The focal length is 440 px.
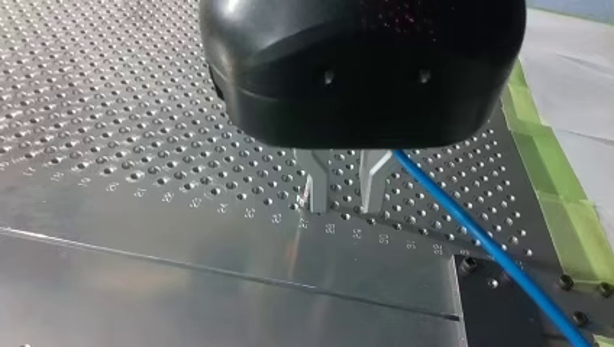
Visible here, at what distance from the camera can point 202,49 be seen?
485 millimetres

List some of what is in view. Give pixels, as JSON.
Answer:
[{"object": "cable", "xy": [491, 245]}]

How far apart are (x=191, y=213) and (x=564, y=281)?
0.268m

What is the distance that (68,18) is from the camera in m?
0.494

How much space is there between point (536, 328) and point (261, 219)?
19.4cm

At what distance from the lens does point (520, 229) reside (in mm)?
350

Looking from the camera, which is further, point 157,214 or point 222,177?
point 222,177

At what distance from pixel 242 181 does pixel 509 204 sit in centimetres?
22.2

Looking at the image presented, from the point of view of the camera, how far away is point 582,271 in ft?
1.071

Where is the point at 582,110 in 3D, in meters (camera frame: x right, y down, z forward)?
(0.324, -0.092, 0.528)

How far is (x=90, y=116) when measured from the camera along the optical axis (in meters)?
0.373

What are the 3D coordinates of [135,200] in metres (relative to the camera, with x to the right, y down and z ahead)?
(-0.125, 0.009, 0.312)

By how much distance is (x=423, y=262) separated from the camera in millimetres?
310

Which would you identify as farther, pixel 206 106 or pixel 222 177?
pixel 206 106

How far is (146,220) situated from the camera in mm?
299

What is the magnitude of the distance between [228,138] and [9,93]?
191 millimetres

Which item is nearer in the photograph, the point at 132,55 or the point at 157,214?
the point at 157,214

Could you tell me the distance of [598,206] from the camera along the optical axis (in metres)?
0.387
